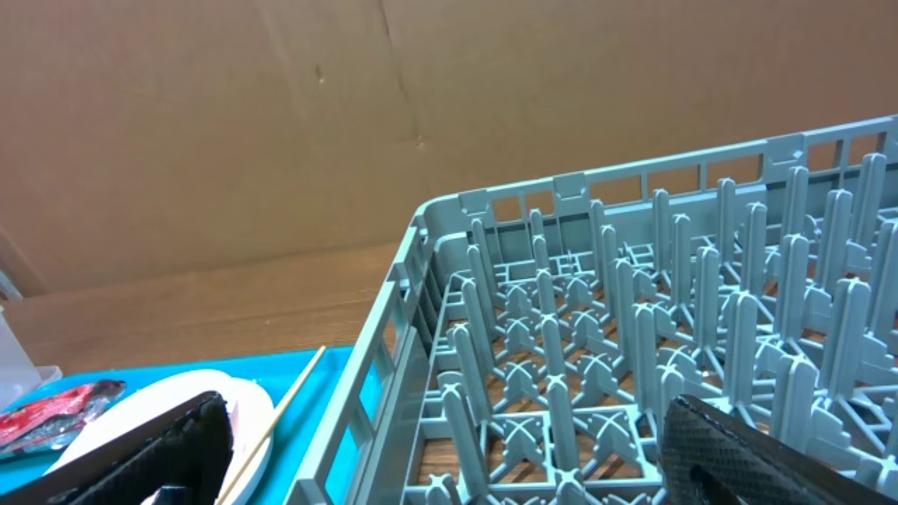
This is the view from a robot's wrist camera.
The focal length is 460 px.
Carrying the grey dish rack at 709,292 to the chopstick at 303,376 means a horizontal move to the left in the frame.
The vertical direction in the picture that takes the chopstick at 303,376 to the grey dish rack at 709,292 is up.
